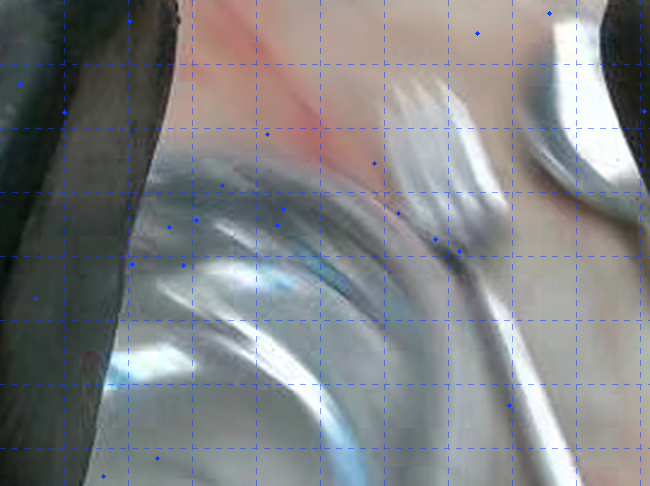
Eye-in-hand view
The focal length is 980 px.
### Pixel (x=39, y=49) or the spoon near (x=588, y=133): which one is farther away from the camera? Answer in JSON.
{"value": "spoon near (x=588, y=133)"}

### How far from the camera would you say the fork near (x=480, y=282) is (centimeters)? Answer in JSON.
{"value_cm": 23.2}

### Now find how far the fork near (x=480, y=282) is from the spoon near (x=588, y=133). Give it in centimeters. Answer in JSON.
{"value_cm": 4.8}

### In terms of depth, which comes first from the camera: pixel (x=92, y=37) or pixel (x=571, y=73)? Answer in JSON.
{"value": "pixel (x=92, y=37)"}

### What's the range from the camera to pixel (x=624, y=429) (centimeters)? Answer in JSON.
{"value_cm": 19.8}

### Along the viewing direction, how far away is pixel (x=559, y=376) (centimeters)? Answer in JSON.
{"value_cm": 21.0}

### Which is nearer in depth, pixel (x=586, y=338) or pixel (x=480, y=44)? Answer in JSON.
{"value": "pixel (x=586, y=338)"}

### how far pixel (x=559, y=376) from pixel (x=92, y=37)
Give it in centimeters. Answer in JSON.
{"value_cm": 15.8}

